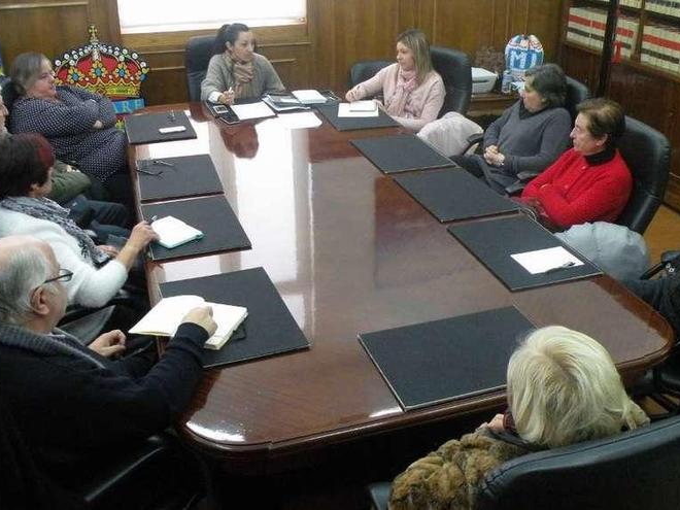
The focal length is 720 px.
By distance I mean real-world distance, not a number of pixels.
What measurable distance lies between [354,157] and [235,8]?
99.0 inches

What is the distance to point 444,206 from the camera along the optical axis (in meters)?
2.43

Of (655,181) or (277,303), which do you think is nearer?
(277,303)

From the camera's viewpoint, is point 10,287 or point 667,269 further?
point 667,269

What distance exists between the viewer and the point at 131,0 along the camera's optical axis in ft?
15.5

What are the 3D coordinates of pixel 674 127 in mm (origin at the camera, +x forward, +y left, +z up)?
(4247, -1987, 759)

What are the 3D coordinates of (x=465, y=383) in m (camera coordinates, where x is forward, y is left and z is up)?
(1.51, -0.26, -0.27)

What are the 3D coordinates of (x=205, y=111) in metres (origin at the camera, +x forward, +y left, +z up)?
(3.68, 0.68, 0.73)

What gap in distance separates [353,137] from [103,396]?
6.67 feet

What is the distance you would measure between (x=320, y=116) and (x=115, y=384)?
7.59 feet

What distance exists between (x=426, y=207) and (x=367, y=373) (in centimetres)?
98

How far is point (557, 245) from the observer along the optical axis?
2.14m

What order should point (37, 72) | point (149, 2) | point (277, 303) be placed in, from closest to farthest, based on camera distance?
point (277, 303)
point (37, 72)
point (149, 2)

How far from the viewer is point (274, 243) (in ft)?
7.21

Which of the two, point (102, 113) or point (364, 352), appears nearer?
point (364, 352)

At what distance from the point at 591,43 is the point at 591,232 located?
3151mm

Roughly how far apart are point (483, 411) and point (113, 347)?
3.36 feet

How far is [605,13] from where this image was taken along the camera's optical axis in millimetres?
4888

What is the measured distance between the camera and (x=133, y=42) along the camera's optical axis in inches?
187

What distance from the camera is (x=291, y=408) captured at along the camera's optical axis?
4.80ft

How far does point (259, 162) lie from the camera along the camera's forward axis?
2.90m

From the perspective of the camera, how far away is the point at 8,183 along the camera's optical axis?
82.6 inches

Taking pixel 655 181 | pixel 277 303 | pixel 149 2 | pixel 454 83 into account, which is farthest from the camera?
pixel 149 2
